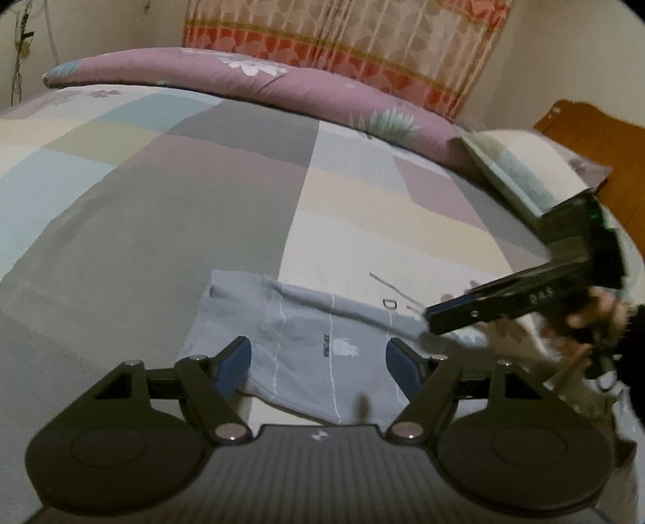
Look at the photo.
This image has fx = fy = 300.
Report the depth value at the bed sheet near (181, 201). 281 mm
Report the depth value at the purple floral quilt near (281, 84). 615 mm
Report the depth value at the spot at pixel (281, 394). 174 mm
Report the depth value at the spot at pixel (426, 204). 473 mm
